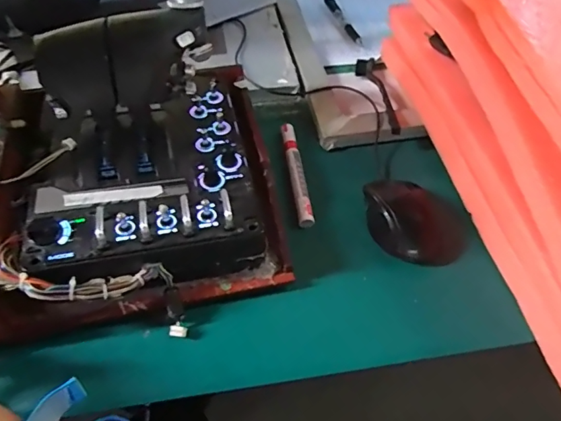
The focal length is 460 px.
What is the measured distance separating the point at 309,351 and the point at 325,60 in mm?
396

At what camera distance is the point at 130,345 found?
0.38 metres

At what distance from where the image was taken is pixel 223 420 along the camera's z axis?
0.99 m

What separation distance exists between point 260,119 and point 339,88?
0.365 feet

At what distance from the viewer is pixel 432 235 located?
1.432ft

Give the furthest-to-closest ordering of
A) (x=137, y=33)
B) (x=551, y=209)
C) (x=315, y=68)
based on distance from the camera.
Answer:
1. (x=315, y=68)
2. (x=137, y=33)
3. (x=551, y=209)

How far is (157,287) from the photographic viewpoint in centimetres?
38.9

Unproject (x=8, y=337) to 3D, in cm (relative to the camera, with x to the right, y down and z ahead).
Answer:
(-21.5, 10.1, 36.8)

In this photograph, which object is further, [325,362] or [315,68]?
[315,68]

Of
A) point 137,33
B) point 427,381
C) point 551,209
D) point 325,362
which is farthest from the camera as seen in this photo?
point 427,381

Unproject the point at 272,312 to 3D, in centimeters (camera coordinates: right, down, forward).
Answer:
(-0.7, 8.8, 39.8)

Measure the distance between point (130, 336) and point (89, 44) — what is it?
26.0cm

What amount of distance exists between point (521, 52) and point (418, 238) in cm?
17.7

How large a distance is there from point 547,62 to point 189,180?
30.1 centimetres

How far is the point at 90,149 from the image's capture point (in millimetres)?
418

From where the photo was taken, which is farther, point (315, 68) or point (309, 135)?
point (315, 68)

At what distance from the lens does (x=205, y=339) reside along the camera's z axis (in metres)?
0.38

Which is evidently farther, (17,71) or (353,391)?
(353,391)

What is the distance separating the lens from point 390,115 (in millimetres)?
518

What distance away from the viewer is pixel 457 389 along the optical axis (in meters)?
0.95

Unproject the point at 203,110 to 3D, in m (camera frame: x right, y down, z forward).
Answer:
(-0.076, -0.100, 0.462)

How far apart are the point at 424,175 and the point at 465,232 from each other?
0.278 ft

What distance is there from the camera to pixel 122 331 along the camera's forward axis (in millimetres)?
384
